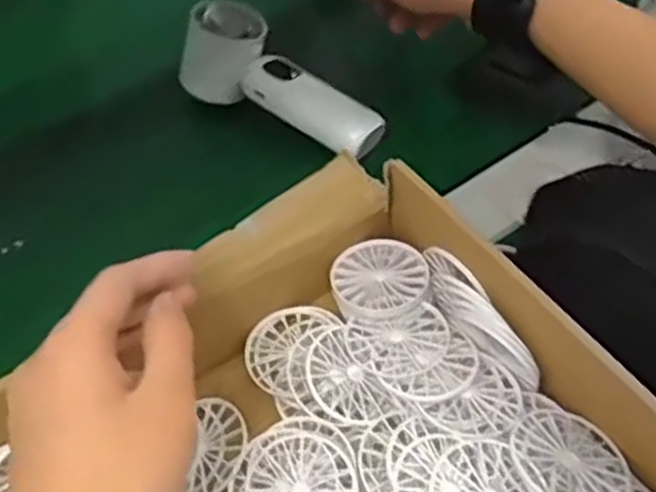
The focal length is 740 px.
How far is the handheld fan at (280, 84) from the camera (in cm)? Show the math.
Opposite edges: (183, 46), (386, 125)
Actual size: about 14.8 cm
Size in pixels = sqrt((386 - 183)^2 + (125 - 46)^2) = 218 px
Depth = focal length * actual size / size in pixels = 740 * 14.8 / 218 = 50.2 cm
